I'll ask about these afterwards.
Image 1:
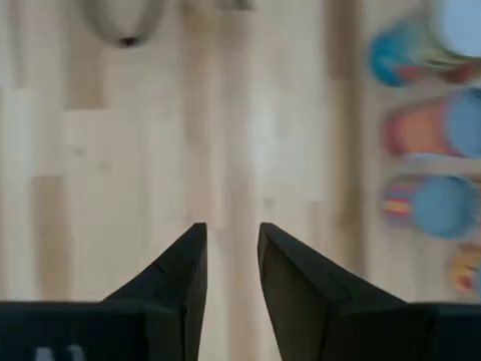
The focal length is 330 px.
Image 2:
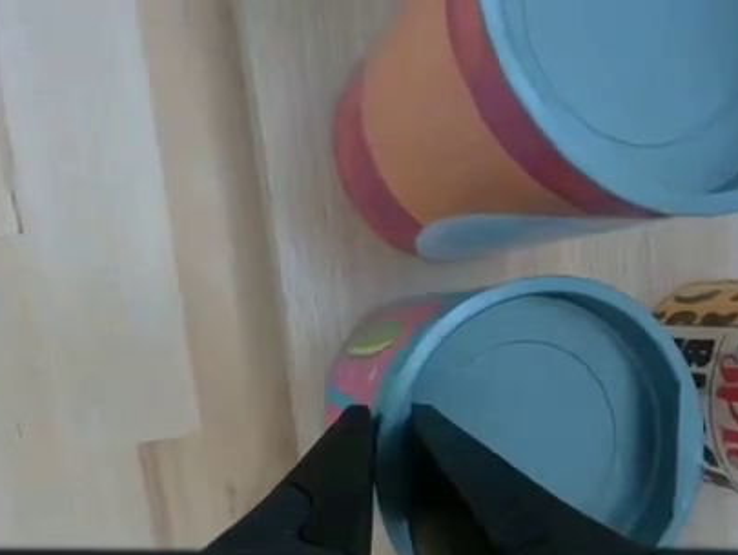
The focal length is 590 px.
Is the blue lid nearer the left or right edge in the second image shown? right
